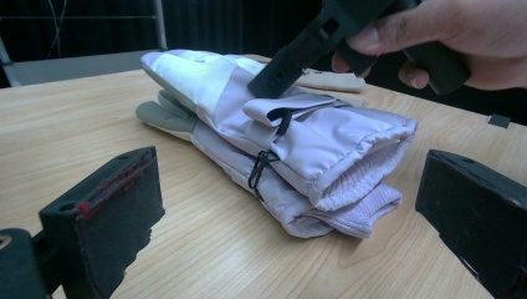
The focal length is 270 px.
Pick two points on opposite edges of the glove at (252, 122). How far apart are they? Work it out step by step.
Actual span ≈ 18.8 cm
Opposite edges: (168, 91), (389, 173)
Span in pixels = √((389 - 168)² + (173 - 91)²) = 236 px
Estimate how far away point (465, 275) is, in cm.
15.3
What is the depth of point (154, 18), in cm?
154.1
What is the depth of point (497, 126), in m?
0.34
